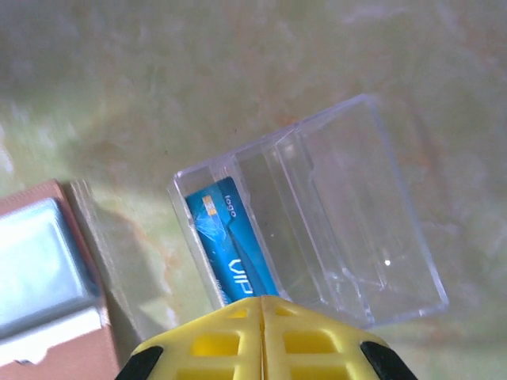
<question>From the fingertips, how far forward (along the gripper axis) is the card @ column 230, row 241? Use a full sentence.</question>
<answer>The along-axis distance from the fingertips to the card @ column 230, row 241 works out to 72 millimeters.</answer>
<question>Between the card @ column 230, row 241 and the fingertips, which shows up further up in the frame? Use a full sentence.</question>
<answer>The card @ column 230, row 241 is further up in the frame.</answer>
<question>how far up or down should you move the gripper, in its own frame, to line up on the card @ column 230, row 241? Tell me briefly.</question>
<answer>Move 24 millimeters down.</answer>
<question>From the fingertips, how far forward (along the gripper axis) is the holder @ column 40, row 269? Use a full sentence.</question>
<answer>The along-axis distance from the fingertips to the holder @ column 40, row 269 works out to 83 millimeters.</answer>
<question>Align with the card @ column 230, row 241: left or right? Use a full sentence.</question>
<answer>From the hand's current position, the card @ column 230, row 241 is to the left.</answer>
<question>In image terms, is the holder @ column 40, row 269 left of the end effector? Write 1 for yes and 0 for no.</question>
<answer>1</answer>
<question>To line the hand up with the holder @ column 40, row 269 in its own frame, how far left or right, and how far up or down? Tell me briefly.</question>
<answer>The gripper should go 137 millimeters left and 53 millimeters down.</answer>
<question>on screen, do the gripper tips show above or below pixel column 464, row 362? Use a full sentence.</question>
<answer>The gripper tips appear above pixel column 464, row 362 in the shot.</answer>
